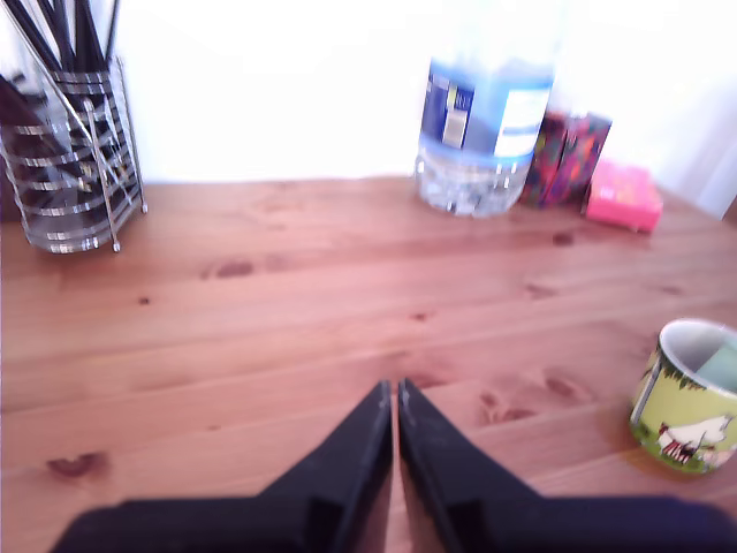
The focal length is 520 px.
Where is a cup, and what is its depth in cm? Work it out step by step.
Location: (686, 398)
Edges: (682, 318), (682, 471)
Size in pixels = 471 − 318 = 153 px
Physical size ≈ 11.0 cm
Depth = focal length × physical size ÷ size in pixels = 520 × 11.0 ÷ 153 = 37.4 cm
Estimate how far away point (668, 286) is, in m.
0.599
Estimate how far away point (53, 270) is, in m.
0.495
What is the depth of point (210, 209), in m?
0.635
